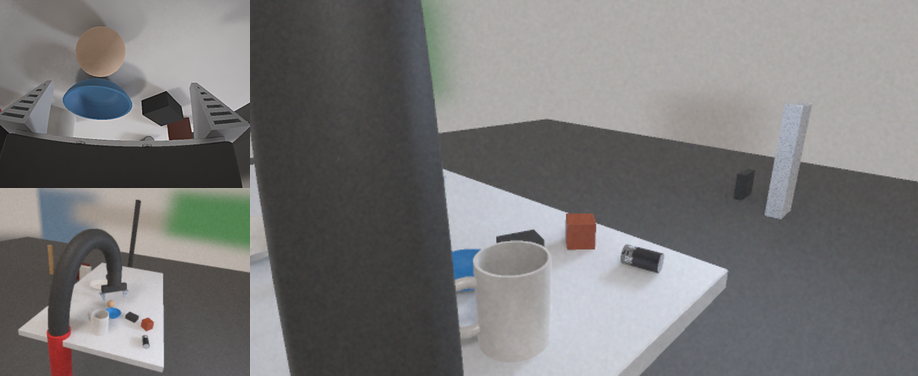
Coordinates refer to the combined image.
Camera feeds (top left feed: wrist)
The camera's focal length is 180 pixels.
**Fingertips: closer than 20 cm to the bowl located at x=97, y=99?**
yes

